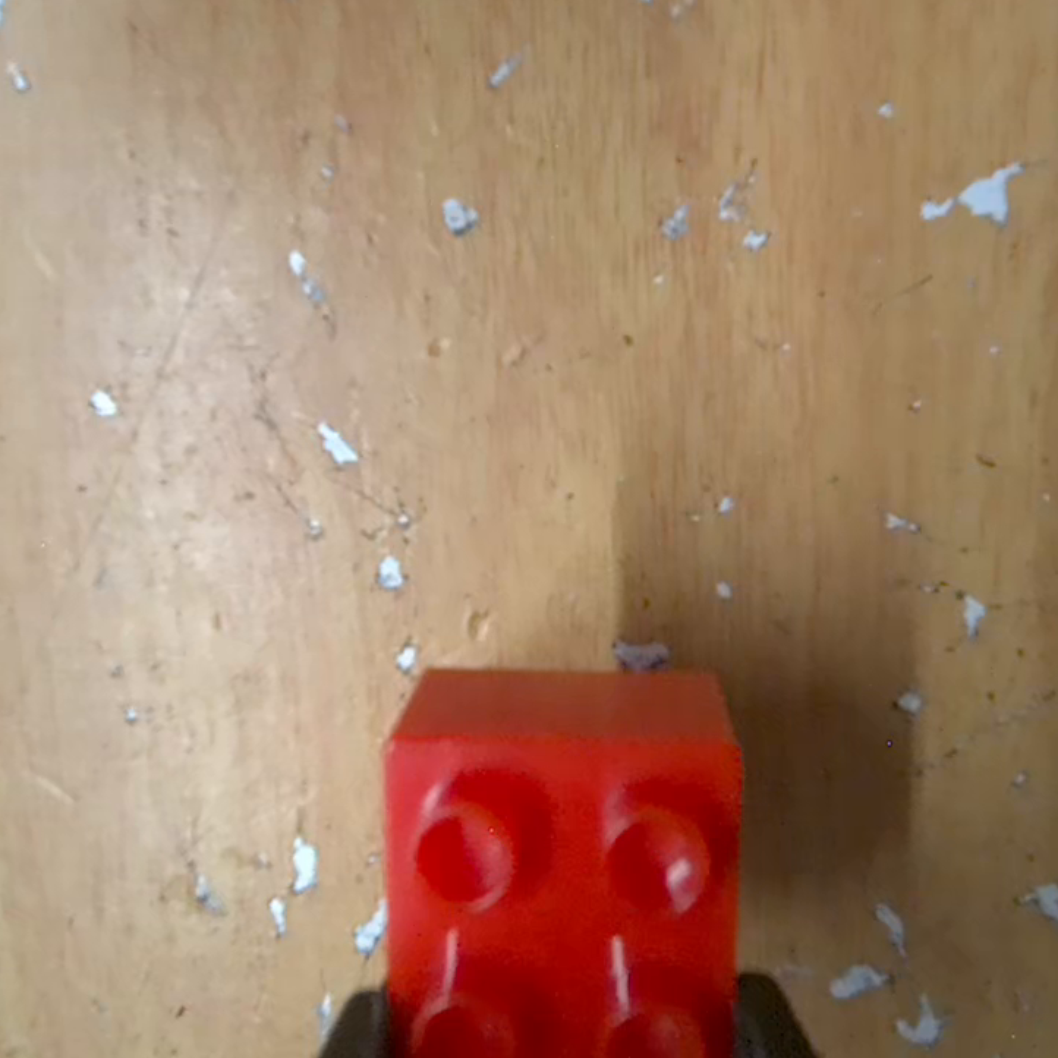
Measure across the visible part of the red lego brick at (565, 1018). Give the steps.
True size ≈ 2.8 cm
Edge pixels: (393, 1018), (730, 1018)
Apparent size = 730 − 393 = 337 px
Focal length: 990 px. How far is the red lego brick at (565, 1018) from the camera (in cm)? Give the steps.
Distance from the camera = focal length × true size ÷ apparent size = 990 × 2.8 ÷ 337 = 8.2 cm
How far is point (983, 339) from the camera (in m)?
0.135
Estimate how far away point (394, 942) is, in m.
0.081
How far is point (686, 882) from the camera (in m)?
0.079
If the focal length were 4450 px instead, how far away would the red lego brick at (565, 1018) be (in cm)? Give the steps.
Distance from the camera = focal length × true size ÷ apparent size = 4450 × 2.8 ÷ 337 = 37.0 cm
